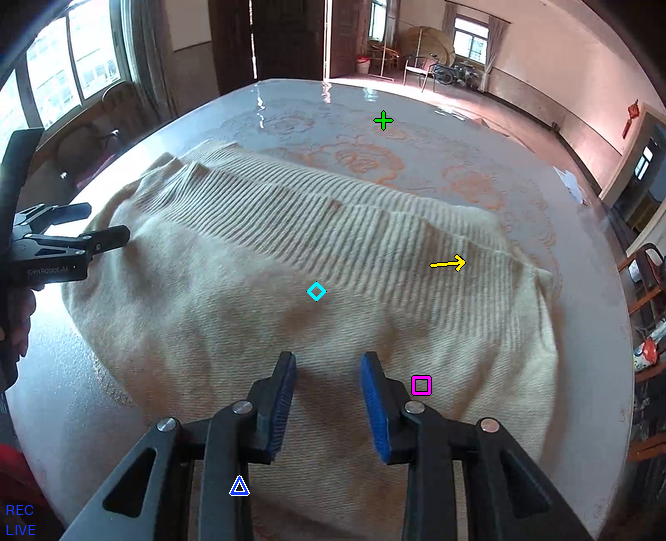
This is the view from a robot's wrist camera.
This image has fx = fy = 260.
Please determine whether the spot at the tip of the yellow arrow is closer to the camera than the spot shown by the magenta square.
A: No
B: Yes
A
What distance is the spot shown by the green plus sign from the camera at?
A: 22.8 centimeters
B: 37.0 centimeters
B
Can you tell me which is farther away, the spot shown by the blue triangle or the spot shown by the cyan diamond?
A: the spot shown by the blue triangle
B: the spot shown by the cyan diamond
B
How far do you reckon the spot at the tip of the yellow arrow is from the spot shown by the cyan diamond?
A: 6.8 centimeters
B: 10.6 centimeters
B
